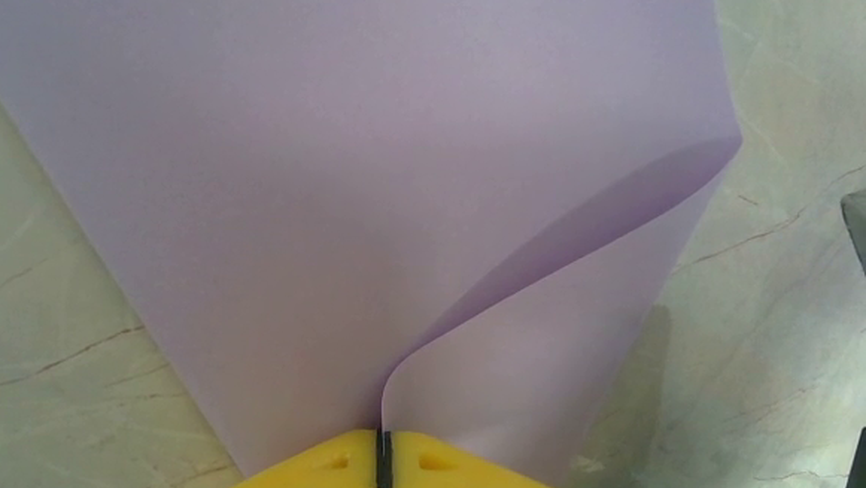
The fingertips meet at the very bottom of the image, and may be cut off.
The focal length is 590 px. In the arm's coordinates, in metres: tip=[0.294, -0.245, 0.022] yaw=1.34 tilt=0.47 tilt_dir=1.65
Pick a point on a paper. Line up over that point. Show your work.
Paper: pixel (404, 136)
Where the gripper would land: (373, 449)
Error right in the picture ~ 0.004 m
Error up in the picture ~ 0.051 m
Picture right, in the arm's axes = (cos(yaw), sin(yaw)) = (cos(1.34), sin(1.34)) = (0.229, 0.973)
Picture up, in the arm's axes = (-sin(yaw), cos(yaw)) = (-0.973, 0.229)
Move = error right * picture right + error up * picture up = 0.004 * (0.229, 0.973) + 0.051 * (-0.973, 0.229) = (-0.049, 0.016) m
Goal = tip + move = (0.294, -0.245) + (-0.049, 0.016) = (0.245, -0.229) m
Distance to move = sqrt((-0.049)**2 + 0.016**2) = 0.052 m
Lined up already (within 0.02 m)? 0.052 >= 0.02, so no
